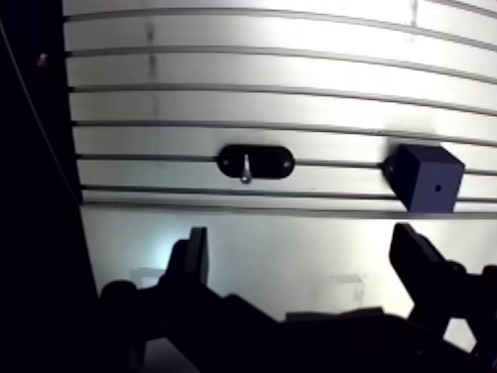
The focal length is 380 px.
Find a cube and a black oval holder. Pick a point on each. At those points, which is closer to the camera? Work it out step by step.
Cube: at (426, 177), depth: about 45.3 cm
Black oval holder: at (256, 162), depth: about 50.8 cm
Depths: 45.3 < 50.8
Closer: cube
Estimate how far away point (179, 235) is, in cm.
56.4
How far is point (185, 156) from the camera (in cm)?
52.6
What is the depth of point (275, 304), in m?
0.63
